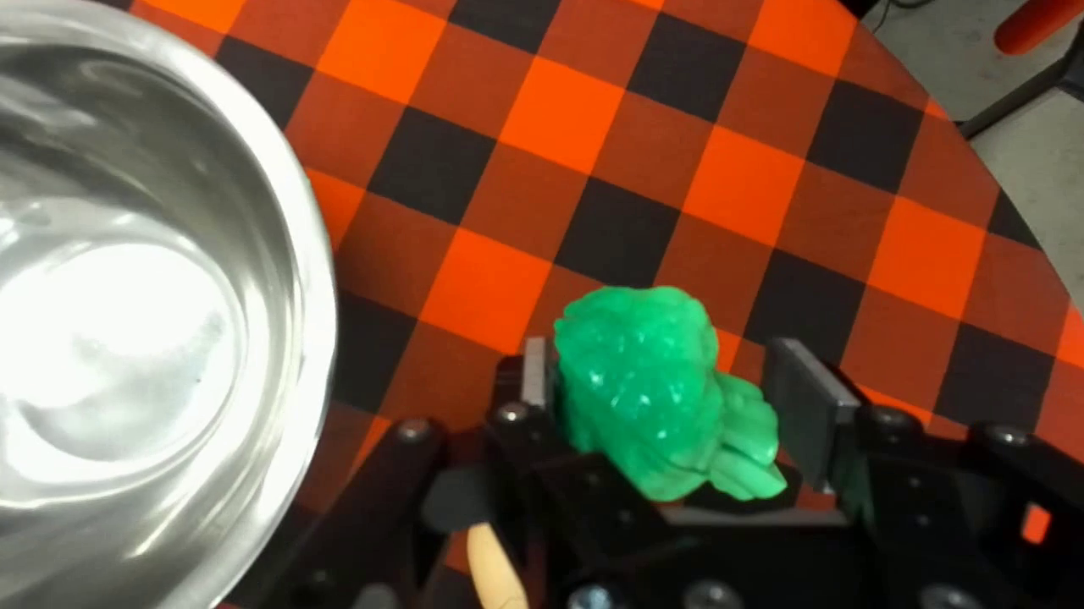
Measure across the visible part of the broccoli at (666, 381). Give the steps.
Actual size ≈ 5.0 cm
Edges: (658, 286), (677, 500)
Size in the image = √((677 − 658)² + (500 − 286)²) = 215 px
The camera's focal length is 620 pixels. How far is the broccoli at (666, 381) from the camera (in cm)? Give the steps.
Depth = focal length × actual size / size in the image = 620 × 5.0 / 215 = 14.4 cm
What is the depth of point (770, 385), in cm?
16.6
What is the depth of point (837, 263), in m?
0.26
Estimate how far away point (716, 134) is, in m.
0.26
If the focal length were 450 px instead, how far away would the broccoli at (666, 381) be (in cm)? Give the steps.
Depth = focal length × actual size / size in the image = 450 × 5.0 / 215 = 10.5 cm
